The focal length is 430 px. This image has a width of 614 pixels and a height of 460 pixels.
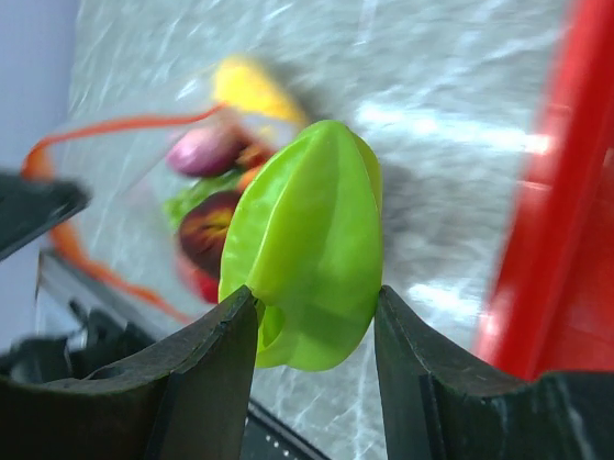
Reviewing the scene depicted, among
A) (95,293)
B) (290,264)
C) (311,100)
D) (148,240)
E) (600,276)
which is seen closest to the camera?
(290,264)

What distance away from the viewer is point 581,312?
9.53 inches

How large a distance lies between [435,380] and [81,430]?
0.05 metres

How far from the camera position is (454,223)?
0.969 feet

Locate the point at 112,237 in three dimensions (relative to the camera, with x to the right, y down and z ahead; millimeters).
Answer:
(-262, 11, 597)

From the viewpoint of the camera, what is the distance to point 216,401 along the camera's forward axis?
0.310 ft

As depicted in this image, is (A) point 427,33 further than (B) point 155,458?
Yes

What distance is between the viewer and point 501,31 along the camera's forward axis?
0.894ft

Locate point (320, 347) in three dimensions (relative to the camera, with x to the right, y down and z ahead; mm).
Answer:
(5, 40, 146)

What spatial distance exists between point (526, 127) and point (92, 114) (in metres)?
0.57

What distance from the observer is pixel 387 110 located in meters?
0.33

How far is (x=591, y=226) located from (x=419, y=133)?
0.13m

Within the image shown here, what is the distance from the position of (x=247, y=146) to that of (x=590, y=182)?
0.25 metres

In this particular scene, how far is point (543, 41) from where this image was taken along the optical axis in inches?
10.12

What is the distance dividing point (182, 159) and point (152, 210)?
174 mm

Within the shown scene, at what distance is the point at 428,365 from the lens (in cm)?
7.7

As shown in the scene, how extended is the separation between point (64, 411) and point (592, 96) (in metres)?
0.23

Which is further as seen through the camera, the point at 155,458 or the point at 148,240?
the point at 148,240

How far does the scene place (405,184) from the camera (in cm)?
31.8

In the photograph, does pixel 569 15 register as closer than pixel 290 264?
No

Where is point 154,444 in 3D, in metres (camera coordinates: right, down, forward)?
(-0.022, 0.031, 0.063)

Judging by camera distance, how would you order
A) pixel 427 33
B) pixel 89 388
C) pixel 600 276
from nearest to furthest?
pixel 89 388 < pixel 600 276 < pixel 427 33

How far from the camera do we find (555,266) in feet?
0.75
